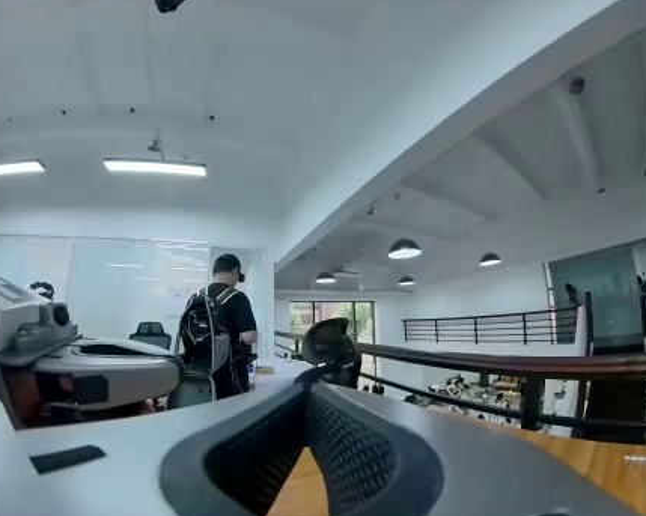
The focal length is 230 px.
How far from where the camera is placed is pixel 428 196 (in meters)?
4.71

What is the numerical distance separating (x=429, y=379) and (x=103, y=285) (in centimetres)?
1054.2

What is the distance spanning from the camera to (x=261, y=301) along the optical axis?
3.61 m

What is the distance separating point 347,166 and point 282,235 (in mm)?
1998

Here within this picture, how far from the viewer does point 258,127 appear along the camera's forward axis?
2960 millimetres

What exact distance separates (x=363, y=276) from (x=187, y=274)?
5033mm

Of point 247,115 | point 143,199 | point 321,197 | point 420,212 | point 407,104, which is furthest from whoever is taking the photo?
point 420,212

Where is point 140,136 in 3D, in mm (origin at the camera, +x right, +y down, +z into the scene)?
(-2603, -1842, 2591)

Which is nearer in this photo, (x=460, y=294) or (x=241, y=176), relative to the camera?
(x=241, y=176)

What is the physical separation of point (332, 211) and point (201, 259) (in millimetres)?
2420

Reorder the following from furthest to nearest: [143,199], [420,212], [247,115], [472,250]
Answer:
[472,250]
[420,212]
[143,199]
[247,115]

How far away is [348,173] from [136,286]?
3421 millimetres

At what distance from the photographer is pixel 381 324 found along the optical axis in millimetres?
7640

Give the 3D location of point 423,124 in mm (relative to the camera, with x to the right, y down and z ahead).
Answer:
(585, -788, 1192)

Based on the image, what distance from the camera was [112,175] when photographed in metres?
2.91

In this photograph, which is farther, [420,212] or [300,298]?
[300,298]

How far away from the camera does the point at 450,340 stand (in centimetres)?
676.9

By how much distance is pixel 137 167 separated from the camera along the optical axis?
214.8 centimetres

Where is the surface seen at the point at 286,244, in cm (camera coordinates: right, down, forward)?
(-54.6, -21.0, 342.5)

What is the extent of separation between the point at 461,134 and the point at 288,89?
2216 mm

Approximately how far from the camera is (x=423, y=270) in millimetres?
7738

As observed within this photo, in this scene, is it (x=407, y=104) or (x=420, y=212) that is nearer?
(x=407, y=104)

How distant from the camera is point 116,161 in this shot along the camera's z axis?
1986 millimetres
